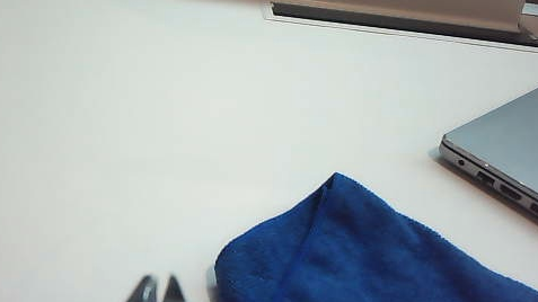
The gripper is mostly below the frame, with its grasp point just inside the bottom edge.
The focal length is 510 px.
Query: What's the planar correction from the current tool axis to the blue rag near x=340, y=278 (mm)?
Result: Right: 80 millimeters, then down: 150 millimeters
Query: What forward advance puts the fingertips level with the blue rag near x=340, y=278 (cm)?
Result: 13.5 centimeters
